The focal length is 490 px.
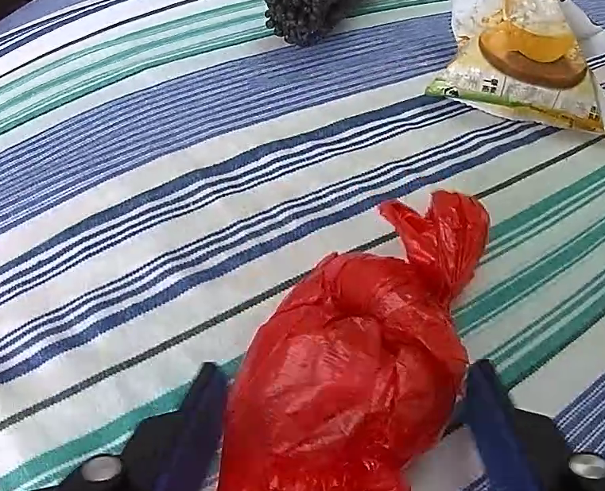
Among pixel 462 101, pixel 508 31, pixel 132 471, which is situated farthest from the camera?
pixel 462 101

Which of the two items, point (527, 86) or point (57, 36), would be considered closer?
point (527, 86)

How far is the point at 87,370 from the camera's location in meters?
0.126

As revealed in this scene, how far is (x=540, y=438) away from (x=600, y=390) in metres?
0.060

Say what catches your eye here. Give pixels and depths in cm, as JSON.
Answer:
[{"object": "knotted red plastic bag", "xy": [342, 407], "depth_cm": 9.5}, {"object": "striped tablecloth", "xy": [32, 201], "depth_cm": 16.5}]

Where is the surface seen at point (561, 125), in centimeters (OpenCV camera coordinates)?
(11.4, -5.5, 19.0)

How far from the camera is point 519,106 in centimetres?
18.7

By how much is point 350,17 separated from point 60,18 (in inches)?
7.17

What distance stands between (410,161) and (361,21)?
0.115 m

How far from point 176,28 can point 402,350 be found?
216mm

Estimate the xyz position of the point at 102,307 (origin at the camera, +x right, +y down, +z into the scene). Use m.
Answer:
(-0.061, 0.018, 0.139)

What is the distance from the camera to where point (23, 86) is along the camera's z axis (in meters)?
0.212

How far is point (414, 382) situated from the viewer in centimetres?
10.0

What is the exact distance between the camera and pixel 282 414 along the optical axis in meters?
0.096

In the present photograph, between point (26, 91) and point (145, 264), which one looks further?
point (26, 91)

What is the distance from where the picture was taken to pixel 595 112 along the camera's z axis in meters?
0.179

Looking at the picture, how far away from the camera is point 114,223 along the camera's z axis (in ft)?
0.518

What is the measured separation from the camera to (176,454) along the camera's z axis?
82 millimetres
